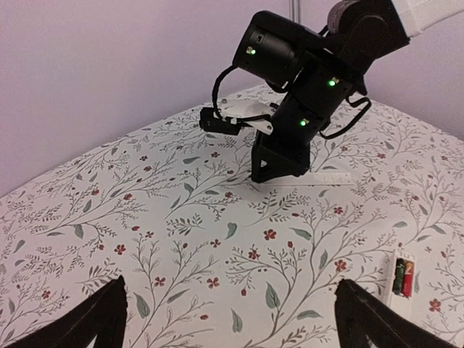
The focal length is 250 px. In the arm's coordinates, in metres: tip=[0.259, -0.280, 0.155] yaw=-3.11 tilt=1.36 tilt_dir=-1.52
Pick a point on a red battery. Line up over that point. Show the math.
Red battery: pixel (407, 290)
Where the gripper would land: below the image
Gap right in the image ≈ 0.174 m
Gap up in the image ≈ 0.034 m
Image right, in the arm's axes = (cos(yaw), sin(yaw)) = (cos(-3.11), sin(-3.11)) = (-1.000, -0.032)
Image up, in the arm's axes = (-sin(yaw), cos(yaw)) = (0.032, -1.000)
Move = gap right × image right + gap up × image up = 0.174 × (-1.000, -0.032) + 0.034 × (0.032, -1.000) = (-0.173, -0.040) m
New position = tip + move = (0.259, -0.280) + (-0.173, -0.040) = (0.086, -0.320) m
Length of the move = √((-0.173)² + (-0.040)²) = 0.178 m
Lined up already (within 0.02 m)? 0.178 ≥ 0.02, so no
